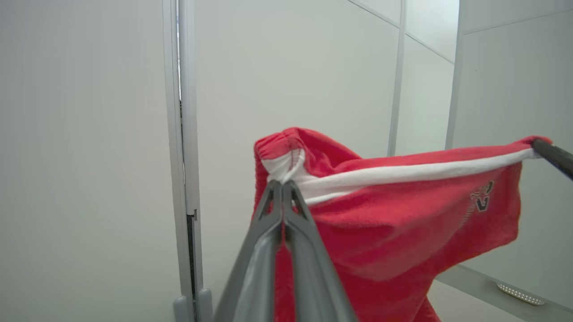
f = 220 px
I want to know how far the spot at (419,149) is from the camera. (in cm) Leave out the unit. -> 129.8
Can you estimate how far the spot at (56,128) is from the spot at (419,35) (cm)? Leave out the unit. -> 144.8
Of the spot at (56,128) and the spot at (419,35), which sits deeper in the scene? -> spot at (419,35)
